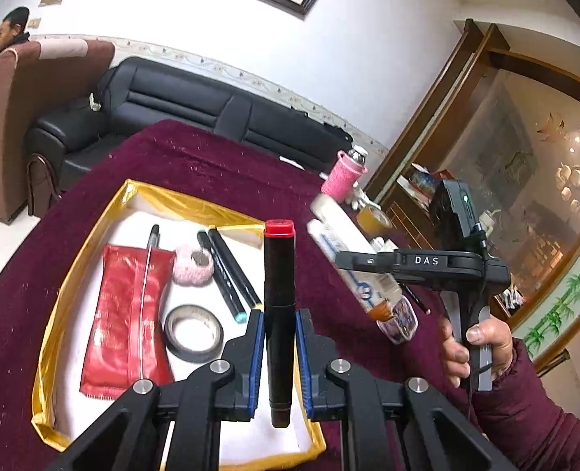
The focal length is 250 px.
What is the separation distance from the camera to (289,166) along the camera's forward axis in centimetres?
81.7

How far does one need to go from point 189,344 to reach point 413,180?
63.49 inches

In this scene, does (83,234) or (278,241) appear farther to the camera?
(83,234)

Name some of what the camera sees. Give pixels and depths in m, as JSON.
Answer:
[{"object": "gold-rimmed tray", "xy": [87, 258], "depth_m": 0.196}, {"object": "red pouch", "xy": [124, 316], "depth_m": 0.176}, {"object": "pink puff", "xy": [192, 264], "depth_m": 0.265}, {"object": "red cap", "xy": [280, 229], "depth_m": 0.105}, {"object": "box", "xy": [231, 427], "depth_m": 0.168}, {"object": "tape roll", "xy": [194, 333], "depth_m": 0.225}]

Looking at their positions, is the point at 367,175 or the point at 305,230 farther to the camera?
the point at 367,175

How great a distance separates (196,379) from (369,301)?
8.79 inches

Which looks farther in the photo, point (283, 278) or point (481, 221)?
point (481, 221)

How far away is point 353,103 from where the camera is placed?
5.803 feet

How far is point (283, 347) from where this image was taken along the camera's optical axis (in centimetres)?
10.9

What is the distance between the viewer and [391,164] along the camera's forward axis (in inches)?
72.69

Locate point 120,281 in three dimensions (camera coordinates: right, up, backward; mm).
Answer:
(-157, -40, -194)

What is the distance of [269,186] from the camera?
0.616m

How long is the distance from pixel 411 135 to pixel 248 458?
208.1cm

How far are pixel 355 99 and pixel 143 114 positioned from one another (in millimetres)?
1520

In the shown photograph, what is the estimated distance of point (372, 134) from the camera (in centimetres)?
195.3

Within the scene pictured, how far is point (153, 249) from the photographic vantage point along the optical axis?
0.249 m

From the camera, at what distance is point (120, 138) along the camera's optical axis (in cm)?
116.0

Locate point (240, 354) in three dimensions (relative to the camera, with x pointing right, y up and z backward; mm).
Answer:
(-18, -43, -83)
